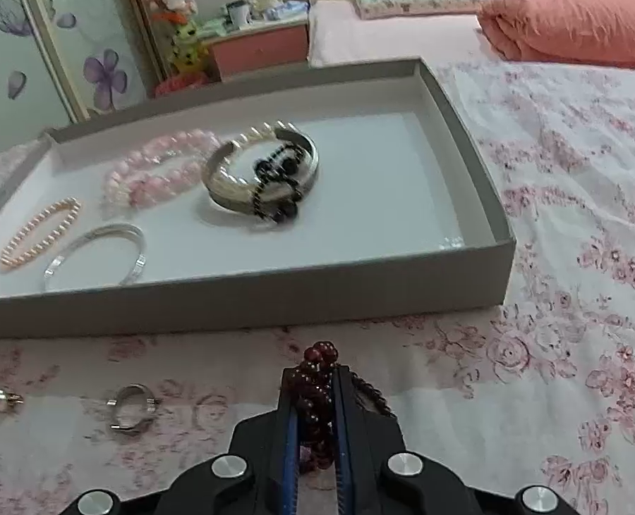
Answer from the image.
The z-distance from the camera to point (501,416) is 13 centimeters.
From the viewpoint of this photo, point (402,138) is 27 centimeters away.
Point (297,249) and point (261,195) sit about 4 centimeters from each other.
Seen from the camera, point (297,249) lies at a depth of 21 centimeters.
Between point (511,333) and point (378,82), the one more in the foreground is point (511,333).
